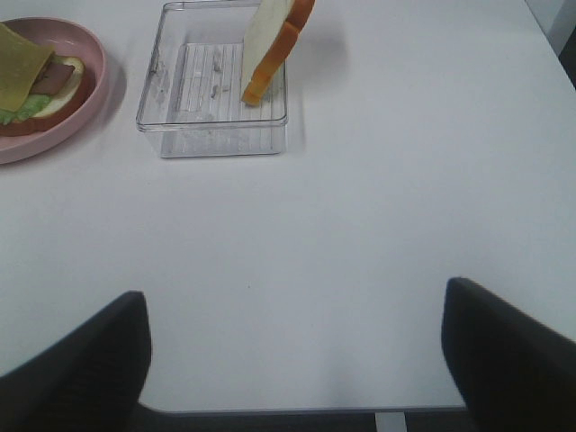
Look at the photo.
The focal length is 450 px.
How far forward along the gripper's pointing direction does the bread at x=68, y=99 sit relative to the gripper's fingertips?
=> 0.356m.
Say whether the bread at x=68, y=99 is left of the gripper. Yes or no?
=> Yes.
